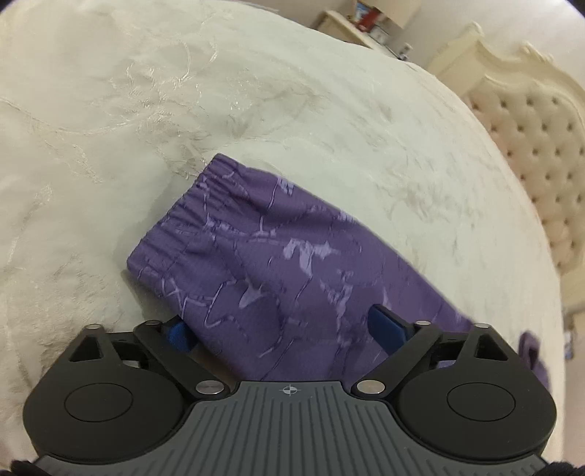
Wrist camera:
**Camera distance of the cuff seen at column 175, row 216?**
4.9 in, roughly.

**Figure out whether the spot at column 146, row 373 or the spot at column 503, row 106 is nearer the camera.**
The closer one is the spot at column 146, row 373.

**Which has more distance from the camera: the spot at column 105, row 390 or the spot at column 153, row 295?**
The spot at column 153, row 295 lies farther out.

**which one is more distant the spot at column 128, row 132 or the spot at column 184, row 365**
The spot at column 128, row 132 is further away.

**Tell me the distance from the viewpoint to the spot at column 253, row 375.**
About 4.4 in.

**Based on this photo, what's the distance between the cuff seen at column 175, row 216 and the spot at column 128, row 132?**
About 2.7 in apart.

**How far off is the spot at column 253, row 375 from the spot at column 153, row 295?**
Close to 2.3 in.

